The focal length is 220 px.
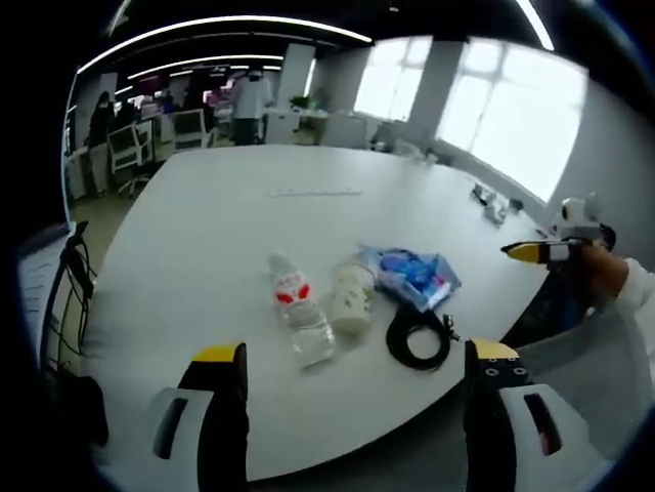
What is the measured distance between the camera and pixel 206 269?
0.318 m

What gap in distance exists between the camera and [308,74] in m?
4.213

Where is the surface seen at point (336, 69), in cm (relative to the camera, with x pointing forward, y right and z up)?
(429.6, -32.5, 487.9)

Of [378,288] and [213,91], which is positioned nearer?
[378,288]

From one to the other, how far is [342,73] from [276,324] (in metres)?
6.020

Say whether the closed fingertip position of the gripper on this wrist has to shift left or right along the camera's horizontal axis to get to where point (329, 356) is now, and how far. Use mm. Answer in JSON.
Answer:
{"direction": "left", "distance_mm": 22}

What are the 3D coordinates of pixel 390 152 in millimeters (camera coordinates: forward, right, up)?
(2228, 473, 1112)

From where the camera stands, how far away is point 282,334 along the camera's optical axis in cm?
27.1

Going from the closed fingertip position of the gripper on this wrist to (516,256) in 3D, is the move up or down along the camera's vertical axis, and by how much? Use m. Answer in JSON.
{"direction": "up", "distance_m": 0.043}

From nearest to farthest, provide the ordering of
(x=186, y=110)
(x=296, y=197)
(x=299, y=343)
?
(x=299, y=343)
(x=296, y=197)
(x=186, y=110)

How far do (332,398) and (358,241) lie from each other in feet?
1.083

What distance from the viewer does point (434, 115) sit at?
8.110ft

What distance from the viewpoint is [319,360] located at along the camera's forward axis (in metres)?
0.252

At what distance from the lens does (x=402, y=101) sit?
9.628 feet

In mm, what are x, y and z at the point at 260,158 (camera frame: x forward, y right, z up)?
(784, -361, 383)

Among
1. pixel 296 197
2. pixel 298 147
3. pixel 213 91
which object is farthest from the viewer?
pixel 213 91

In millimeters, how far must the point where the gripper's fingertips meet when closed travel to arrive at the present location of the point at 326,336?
144

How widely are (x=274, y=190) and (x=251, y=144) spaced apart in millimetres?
2497

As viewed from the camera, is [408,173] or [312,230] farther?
[408,173]

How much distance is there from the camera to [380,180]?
0.834 m

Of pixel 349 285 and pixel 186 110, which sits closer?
pixel 349 285

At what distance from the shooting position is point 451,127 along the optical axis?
230.4 cm

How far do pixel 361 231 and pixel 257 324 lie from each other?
1.066 ft

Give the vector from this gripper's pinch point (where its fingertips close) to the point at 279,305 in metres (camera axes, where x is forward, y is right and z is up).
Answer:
(0.133, -0.083, -0.017)

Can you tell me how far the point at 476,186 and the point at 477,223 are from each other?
0.732 m

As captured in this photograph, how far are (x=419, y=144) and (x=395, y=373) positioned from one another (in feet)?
9.125

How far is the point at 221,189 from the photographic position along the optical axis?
0.536 metres
